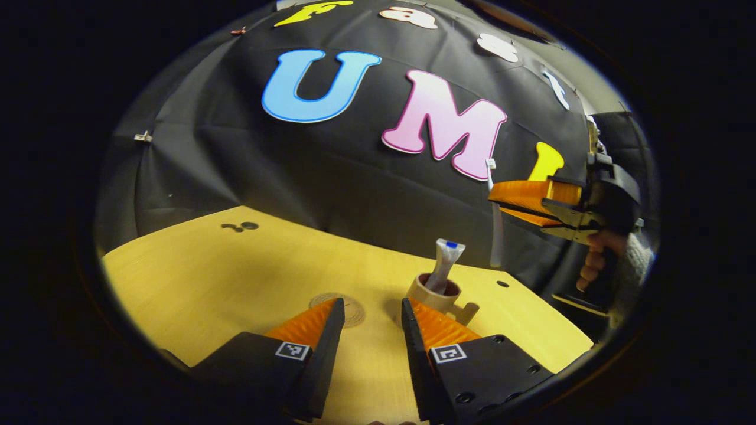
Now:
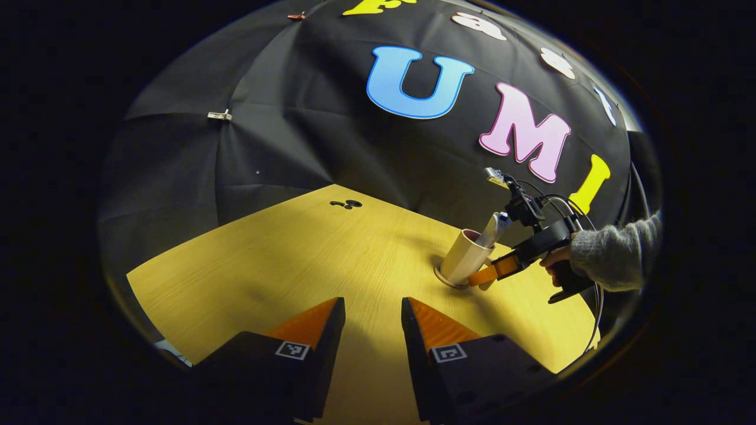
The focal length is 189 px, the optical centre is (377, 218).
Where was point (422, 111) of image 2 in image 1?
[315, 114]
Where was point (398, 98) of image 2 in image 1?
[291, 102]
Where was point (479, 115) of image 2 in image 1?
[385, 110]
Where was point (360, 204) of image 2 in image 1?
[257, 226]
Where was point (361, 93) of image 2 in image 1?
[258, 103]
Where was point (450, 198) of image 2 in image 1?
[357, 211]
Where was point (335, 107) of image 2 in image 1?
[235, 121]
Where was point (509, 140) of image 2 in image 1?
[422, 134]
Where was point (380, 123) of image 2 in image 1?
[276, 134]
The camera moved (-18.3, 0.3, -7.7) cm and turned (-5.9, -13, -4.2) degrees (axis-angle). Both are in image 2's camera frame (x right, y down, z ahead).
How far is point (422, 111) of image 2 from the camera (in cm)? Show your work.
Same point in image 1: (315, 114)
Lens distortion: too large to triangulate
Depth ≈ 48.5 cm
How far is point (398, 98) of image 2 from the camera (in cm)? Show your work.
Same point in image 1: (291, 102)
Lens distortion: too large to triangulate
Depth ≈ 47.3 cm
